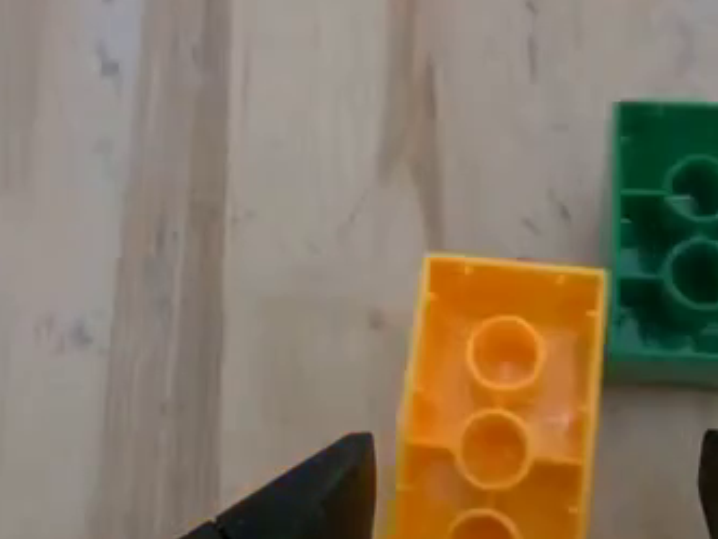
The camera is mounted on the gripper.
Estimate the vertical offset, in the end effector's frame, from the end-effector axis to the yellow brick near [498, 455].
Up: 0.3 cm.
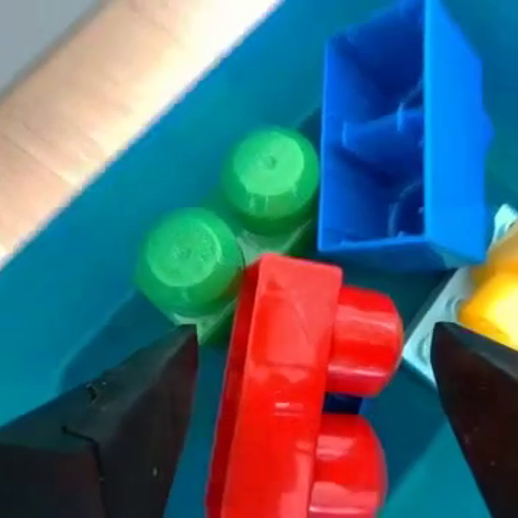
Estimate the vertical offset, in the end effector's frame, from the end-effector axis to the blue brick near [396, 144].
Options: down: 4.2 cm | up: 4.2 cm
up: 4.2 cm
